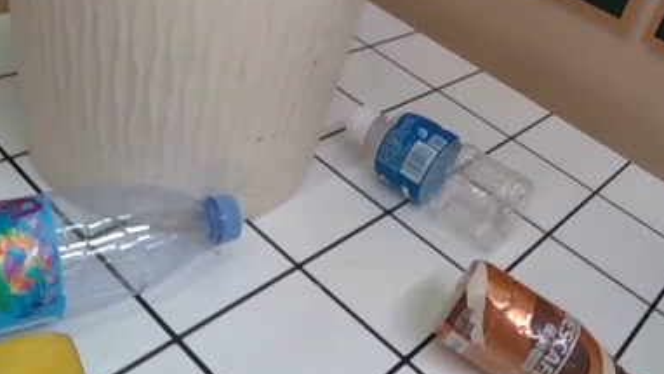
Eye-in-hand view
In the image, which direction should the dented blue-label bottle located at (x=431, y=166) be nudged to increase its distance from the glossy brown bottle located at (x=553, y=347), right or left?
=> Left
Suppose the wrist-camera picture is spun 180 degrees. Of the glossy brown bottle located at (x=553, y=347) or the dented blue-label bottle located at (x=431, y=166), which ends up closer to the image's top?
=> The glossy brown bottle
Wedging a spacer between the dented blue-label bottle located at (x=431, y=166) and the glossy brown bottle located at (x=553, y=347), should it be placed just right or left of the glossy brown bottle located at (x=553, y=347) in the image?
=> Left
